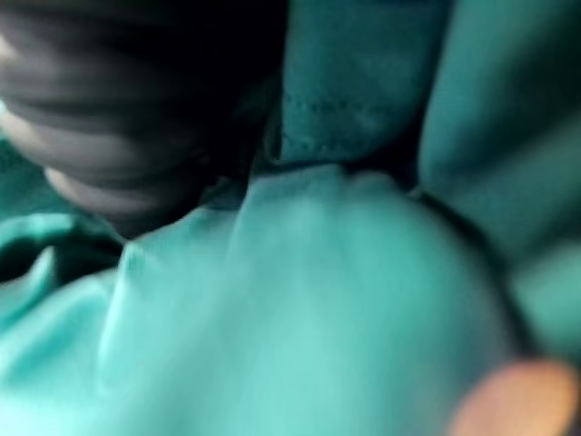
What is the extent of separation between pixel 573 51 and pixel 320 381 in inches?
3.62

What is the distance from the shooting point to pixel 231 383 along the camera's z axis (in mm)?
61

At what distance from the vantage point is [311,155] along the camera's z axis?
0.062 meters

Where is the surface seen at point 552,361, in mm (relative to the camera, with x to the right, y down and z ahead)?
(38, 18, 39)

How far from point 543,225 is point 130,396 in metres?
0.088

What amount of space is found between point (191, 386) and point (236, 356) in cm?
1.7

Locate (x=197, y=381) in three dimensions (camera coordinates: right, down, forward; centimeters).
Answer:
(-2.0, 3.8, 7.1)

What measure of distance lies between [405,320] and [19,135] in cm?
9.2

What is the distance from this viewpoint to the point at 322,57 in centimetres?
4.5

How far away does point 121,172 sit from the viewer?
0.227ft

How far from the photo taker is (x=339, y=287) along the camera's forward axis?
2.03 inches

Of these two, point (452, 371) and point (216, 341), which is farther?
point (216, 341)

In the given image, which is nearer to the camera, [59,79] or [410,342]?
[410,342]

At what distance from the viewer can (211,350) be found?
0.243 feet

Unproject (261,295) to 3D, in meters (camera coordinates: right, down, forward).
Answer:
(-0.003, 0.013, 0.057)

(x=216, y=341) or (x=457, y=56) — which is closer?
(x=457, y=56)

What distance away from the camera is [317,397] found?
44mm

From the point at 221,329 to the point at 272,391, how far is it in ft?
0.089

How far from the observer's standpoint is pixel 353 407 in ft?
0.139

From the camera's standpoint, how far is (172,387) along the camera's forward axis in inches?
2.84

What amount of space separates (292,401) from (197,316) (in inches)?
1.57
